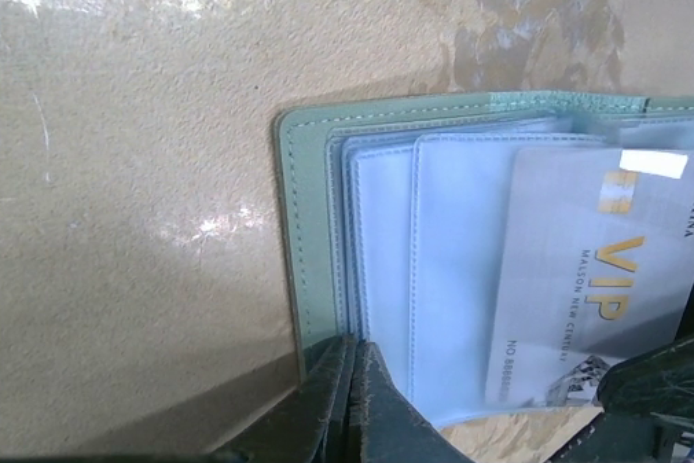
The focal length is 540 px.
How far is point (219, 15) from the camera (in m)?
0.106
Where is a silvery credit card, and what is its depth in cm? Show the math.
Position in the image: (609, 227)
Edge pixels: (502, 264), (690, 288)
Span in pixels = sqrt((690 - 502)**2 + (288 - 264)**2) = 190 px
Physical span ~ 5.3 cm
Distance = focal length * physical span / span in pixels = 540 * 5.3 / 190 = 15.1 cm
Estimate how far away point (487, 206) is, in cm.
14.3
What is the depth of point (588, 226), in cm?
14.1
